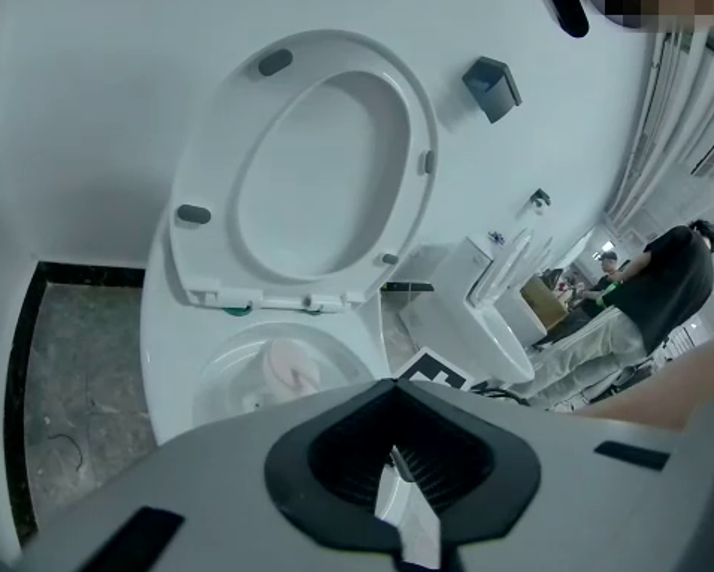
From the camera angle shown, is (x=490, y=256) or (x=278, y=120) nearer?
(x=278, y=120)

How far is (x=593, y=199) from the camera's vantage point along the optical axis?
5.250 ft

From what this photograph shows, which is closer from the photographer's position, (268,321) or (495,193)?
(268,321)

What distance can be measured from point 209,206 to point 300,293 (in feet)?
0.67

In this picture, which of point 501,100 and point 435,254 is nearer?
point 501,100

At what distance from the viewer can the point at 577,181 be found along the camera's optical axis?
114.8cm

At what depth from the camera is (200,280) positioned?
0.29 m

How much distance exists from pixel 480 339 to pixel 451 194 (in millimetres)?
651

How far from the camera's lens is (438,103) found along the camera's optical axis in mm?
509

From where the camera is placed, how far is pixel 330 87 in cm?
22.1

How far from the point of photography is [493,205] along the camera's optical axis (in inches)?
40.66

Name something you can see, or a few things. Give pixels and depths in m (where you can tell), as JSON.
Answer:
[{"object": "bowl", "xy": [174, 371]}, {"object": "upright seat", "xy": [214, 190], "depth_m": 0.228}]

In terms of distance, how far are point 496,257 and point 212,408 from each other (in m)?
1.02

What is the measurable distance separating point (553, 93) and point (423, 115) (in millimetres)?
916

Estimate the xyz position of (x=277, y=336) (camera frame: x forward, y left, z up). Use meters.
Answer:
(0.417, 0.150, -0.095)

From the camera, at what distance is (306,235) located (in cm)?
35.0

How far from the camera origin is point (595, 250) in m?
2.29

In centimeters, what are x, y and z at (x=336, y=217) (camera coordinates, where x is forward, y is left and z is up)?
(35.6, 3.4, 11.0)
